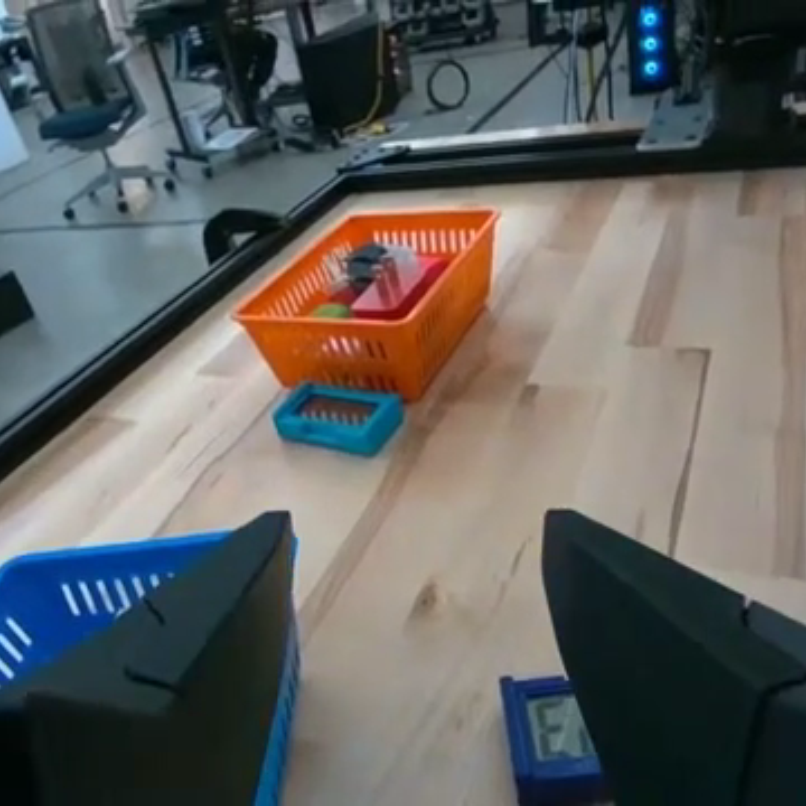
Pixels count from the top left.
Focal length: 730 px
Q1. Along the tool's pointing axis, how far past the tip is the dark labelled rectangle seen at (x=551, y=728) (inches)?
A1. 2.9 inches

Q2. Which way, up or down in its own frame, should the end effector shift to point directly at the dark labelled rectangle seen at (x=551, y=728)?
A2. down

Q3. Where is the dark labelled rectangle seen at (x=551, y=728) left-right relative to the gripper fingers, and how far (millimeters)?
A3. right 48 millimeters

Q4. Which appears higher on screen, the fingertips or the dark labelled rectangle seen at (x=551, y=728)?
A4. the fingertips

